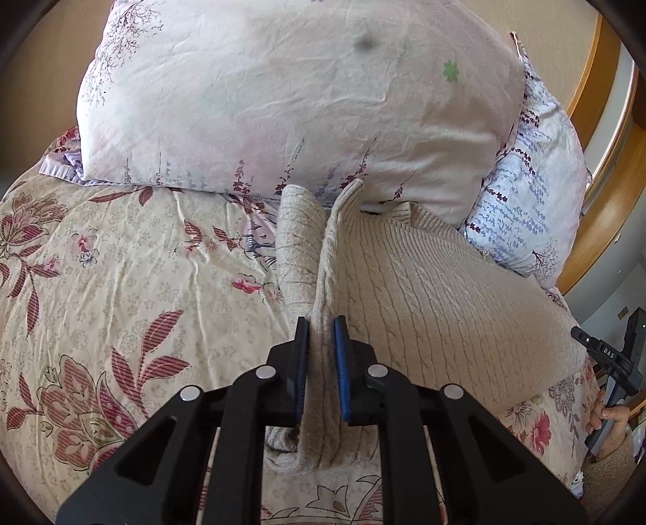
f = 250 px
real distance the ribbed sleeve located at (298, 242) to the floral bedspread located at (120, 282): 13.3 centimetres
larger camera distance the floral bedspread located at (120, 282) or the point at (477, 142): the point at (477, 142)
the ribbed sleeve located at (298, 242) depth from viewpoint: 16.9 centimetres
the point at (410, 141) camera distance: 19.5 centimetres
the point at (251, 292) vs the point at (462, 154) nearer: the point at (251, 292)
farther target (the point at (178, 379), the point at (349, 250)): the point at (349, 250)
